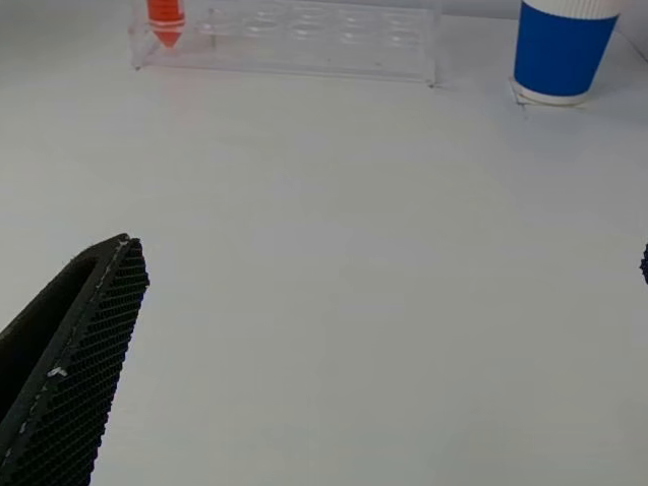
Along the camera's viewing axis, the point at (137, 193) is 38.5 cm out.
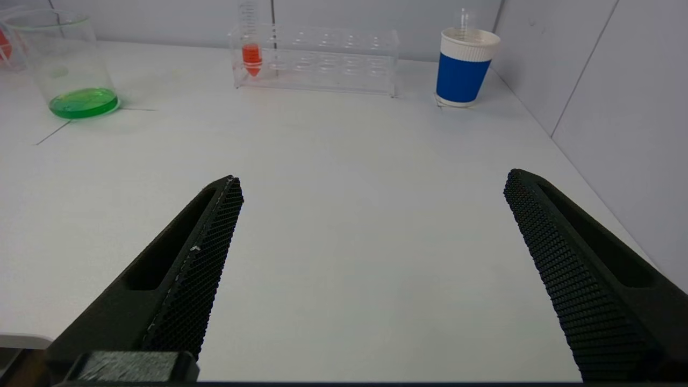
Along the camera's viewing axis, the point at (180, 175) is 34.6 cm out.
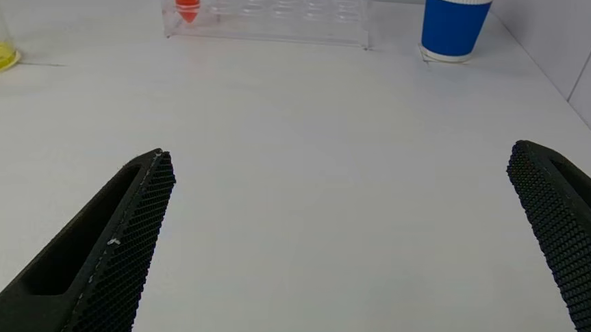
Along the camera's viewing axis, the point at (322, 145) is 36.5 cm out.
